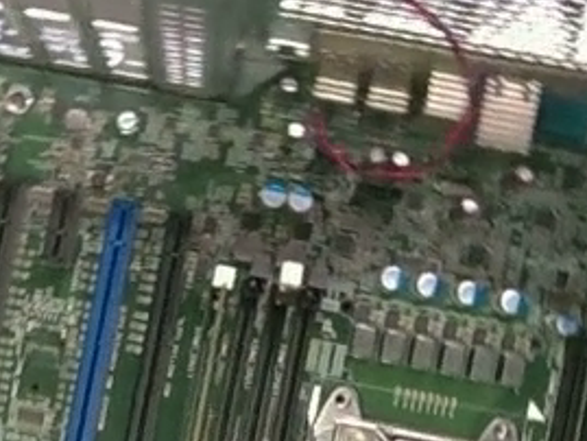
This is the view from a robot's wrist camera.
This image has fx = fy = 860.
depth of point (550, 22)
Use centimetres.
25.4 centimetres
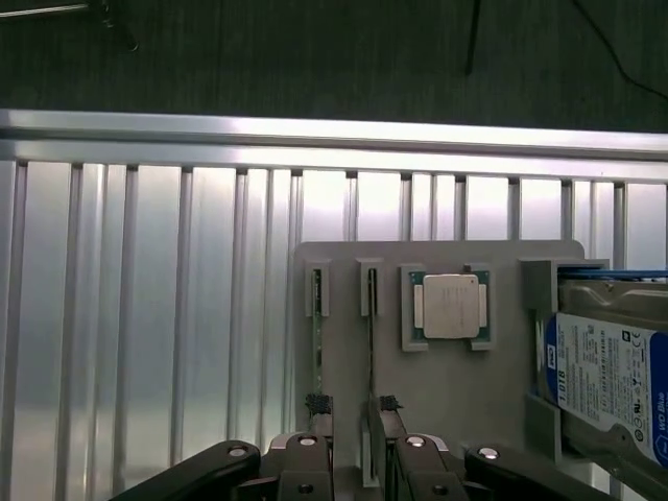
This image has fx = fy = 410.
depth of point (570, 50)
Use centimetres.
119.7 centimetres
